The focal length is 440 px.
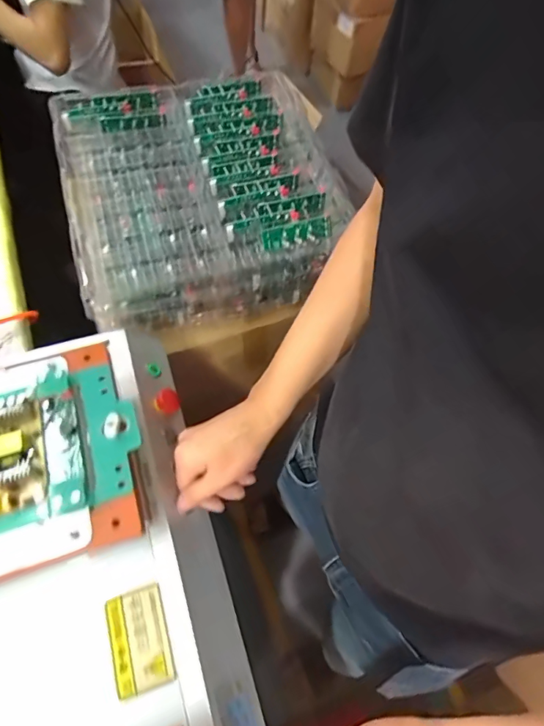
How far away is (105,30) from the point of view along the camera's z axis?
1273 mm

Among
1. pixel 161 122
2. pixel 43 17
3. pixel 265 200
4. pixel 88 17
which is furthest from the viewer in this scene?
pixel 88 17

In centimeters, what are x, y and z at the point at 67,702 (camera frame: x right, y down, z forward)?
(-18.2, 30.2, 39.5)

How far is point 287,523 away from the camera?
1358mm

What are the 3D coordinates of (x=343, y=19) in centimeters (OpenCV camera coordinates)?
(28.7, -137.7, 177.7)

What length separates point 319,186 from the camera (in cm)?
67.8

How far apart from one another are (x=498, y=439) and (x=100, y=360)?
370 millimetres

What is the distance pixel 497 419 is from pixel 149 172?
0.609 metres

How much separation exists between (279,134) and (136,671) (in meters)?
0.716

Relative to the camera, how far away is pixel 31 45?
1117 mm

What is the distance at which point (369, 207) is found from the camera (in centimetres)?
44.0

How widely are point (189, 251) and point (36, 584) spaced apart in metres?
0.429

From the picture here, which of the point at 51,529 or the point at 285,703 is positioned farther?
the point at 285,703

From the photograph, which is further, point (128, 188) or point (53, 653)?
point (128, 188)

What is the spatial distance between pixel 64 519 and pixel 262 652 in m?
1.025

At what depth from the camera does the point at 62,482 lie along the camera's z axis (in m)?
0.386

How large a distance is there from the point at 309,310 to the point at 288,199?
240 millimetres

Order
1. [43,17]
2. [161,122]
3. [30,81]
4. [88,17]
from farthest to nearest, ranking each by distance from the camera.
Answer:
[30,81] > [88,17] > [43,17] > [161,122]

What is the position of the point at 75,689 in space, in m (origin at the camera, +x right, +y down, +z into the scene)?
(-0.178, 0.295, 0.400)

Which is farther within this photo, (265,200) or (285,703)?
(285,703)

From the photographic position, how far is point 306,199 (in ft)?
2.064

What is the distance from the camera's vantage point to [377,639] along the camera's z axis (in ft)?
1.700

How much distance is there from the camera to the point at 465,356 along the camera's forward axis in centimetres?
26.5
